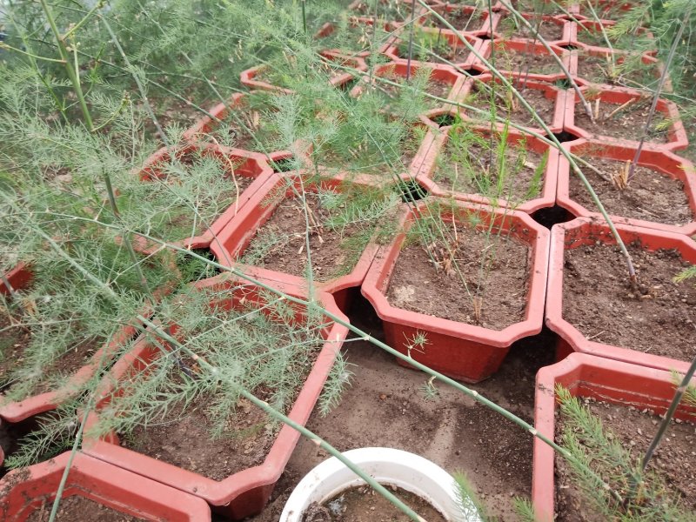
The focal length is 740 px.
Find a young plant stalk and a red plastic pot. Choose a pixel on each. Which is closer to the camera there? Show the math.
Young plant stalk: pixel (659, 91), depth: about 159.8 cm
Red plastic pot: pixel (458, 336), depth: about 144.3 cm
Compare the depths: 144.3 < 159.8
Answer: red plastic pot
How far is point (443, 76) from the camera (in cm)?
219.5
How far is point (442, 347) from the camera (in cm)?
150.6
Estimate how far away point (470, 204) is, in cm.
166.6
